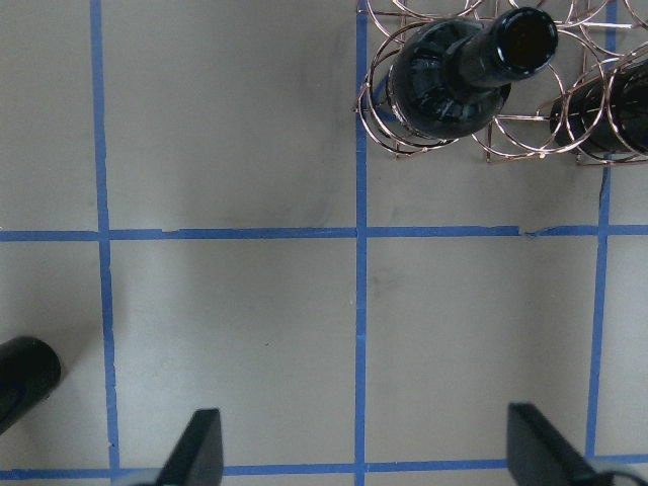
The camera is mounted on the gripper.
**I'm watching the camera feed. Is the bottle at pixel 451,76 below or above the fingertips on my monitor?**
The bottle at pixel 451,76 appears above the fingertips in the image.

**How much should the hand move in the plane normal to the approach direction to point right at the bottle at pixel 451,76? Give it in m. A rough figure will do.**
Move the gripper 0.05 m right and 0.14 m up.

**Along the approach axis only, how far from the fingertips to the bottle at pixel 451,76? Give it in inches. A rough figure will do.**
4 in ahead.

